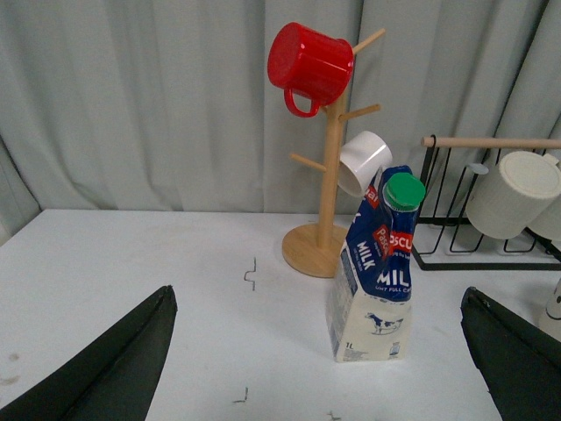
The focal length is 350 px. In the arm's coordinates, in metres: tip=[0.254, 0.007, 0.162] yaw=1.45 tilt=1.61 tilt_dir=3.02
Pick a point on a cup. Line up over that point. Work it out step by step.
Cup: at (310, 63)
Spot straight below the gripper: below the image
Gap right in the image ≈ 0.021 m
Gap up in the image ≈ 0.302 m
Image right, in the arm's axes = (cos(yaw), sin(yaw)) = (cos(1.45), sin(1.45)) = (0.121, 0.993)
Image up, in the arm's axes = (-sin(yaw), cos(yaw)) = (-0.993, 0.121)
Move = gap right × image right + gap up × image up = 0.021 × (0.121, 0.993) + 0.302 × (-0.993, 0.121) = (-0.297, 0.057) m
Goal = tip + move = (0.254, 0.007) + (-0.297, 0.057) = (-0.043, 0.064) m
Length of the move = √((-0.297)² + 0.057²) = 0.302 m
Lined up before the move (within 0.02 m)? 0.302 ≥ 0.02, so no
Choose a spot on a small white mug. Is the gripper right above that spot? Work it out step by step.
Small white mug: at (554, 309)
Spot straight below the gripper: below the image
Gap right in the image ≈ 0.308 m
Gap up in the image ≈ 0.219 m
Image right, in the arm's axes = (cos(yaw), sin(yaw)) = (cos(1.45), sin(1.45)) = (0.121, 0.993)
Image up, in the arm's axes = (-sin(yaw), cos(yaw)) = (-0.993, 0.121)
Move = gap right × image right + gap up × image up = 0.308 × (0.121, 0.993) + 0.219 × (-0.993, 0.121) = (-0.180, 0.332) m
Goal = tip + move = (0.254, 0.007) + (-0.180, 0.332) = (0.074, 0.339) m
Length of the move = √((-0.180)² + 0.332²) = 0.378 m
Lined up (within 0.02 m)? 0.378 ≥ 0.02, so no
